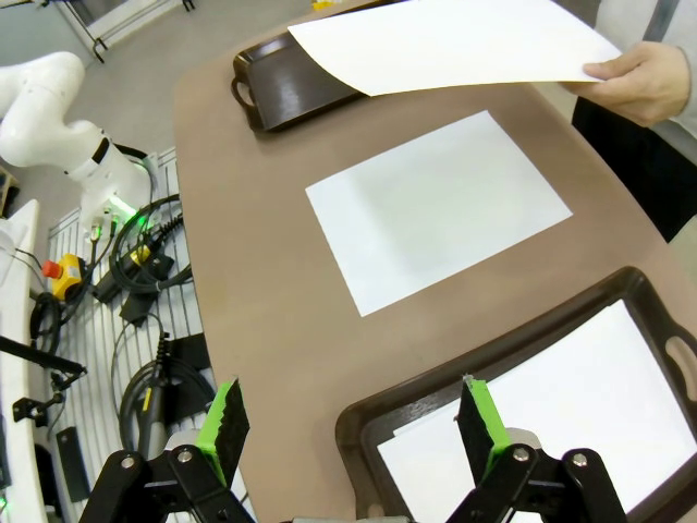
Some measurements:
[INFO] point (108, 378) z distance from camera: 25 inches
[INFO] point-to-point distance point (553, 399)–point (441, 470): 5 inches
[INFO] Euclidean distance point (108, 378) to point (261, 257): 17 inches
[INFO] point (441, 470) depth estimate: 14 inches
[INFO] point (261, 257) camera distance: 20 inches
